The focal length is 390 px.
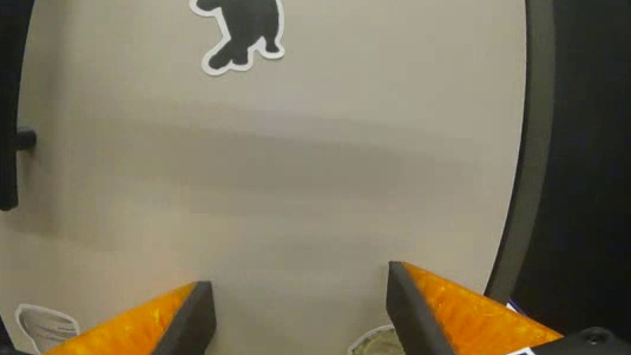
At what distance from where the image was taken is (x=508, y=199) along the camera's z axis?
0.159 m

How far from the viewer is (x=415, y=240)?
15.4 cm

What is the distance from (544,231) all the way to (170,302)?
0.212 metres

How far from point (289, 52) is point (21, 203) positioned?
133mm

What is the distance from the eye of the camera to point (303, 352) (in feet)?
0.537

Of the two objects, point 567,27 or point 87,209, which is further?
point 567,27

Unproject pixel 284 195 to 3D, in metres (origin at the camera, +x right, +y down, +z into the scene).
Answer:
(-0.011, 0.008, 0.140)

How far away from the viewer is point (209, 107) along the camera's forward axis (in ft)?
0.418

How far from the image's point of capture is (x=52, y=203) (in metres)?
0.126

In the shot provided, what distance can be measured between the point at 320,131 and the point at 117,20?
9.1 cm

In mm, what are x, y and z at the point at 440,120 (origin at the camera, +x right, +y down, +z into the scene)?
(50, -24, 143)

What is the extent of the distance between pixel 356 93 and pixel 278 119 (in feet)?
0.101

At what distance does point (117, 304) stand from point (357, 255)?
0.355ft

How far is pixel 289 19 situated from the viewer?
0.124 m

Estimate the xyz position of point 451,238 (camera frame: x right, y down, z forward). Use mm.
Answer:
(60, 32, 158)

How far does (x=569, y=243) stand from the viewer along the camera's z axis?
20.7 centimetres

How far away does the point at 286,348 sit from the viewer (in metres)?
0.161

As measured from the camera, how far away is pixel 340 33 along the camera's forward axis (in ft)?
0.420

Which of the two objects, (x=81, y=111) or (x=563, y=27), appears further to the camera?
(x=563, y=27)

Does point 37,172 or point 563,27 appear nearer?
point 37,172

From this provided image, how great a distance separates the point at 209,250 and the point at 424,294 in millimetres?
83
